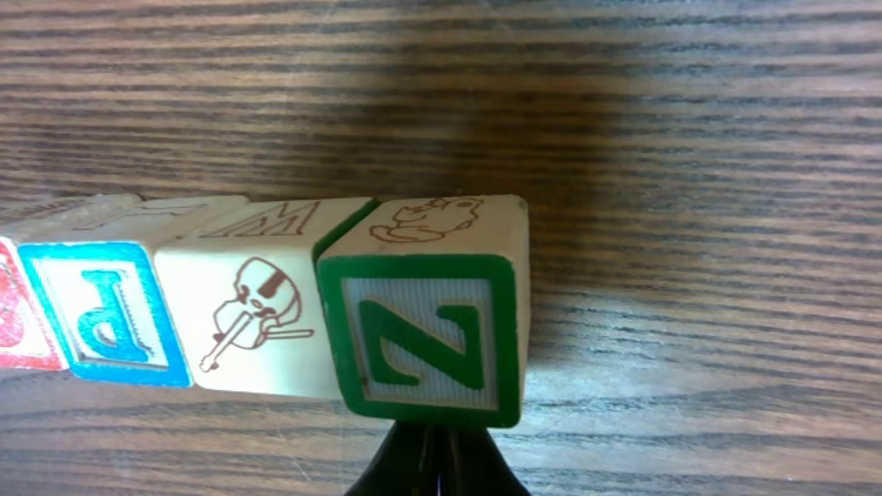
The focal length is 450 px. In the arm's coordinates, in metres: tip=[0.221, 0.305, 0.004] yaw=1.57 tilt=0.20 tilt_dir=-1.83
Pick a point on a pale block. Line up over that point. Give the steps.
Pale block: pixel (87, 262)
Where the gripper would land: (447, 371)
Error right in the image ≈ -0.060 m
Error up in the image ≈ 0.035 m
Image right, in the arm's axes = (cos(yaw), sin(yaw)) = (cos(1.57), sin(1.57)) = (0.001, 1.000)
Image up, in the arm's axes = (-sin(yaw), cos(yaw)) = (-1.000, 0.001)
Move = error right × image right + error up × image up = -0.060 × (0.001, 1.000) + 0.035 × (-1.000, 0.001) = (-0.035, -0.060) m
Goal = tip + move = (0.221, 0.305) + (-0.035, -0.060) = (0.186, 0.245) m
Distance to move = √((-0.035)² + (-0.060)²) = 0.069 m
Lined up already (within 0.02 m)? 0.069 ≥ 0.02, so no
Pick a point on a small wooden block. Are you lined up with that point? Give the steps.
Small wooden block: pixel (423, 273)
Where the gripper would land: (447, 371)
Error right in the image ≈ 0.001 m
Error up in the image ≈ 0.039 m
Image right, in the arm's axes = (cos(yaw), sin(yaw)) = (cos(1.57), sin(1.57)) = (0.001, 1.000)
Image up, in the arm's axes = (-sin(yaw), cos(yaw)) = (-1.000, 0.001)
Move = error right × image right + error up × image up = 0.001 × (0.001, 1.000) + 0.039 × (-1.000, 0.001) = (-0.039, 0.001) m
Goal = tip + move = (0.221, 0.305) + (-0.039, 0.001) = (0.182, 0.306) m
Distance to move = √((-0.039)² + 0.001²) = 0.039 m
Lined up (within 0.02 m)? 0.039 ≥ 0.02, so no
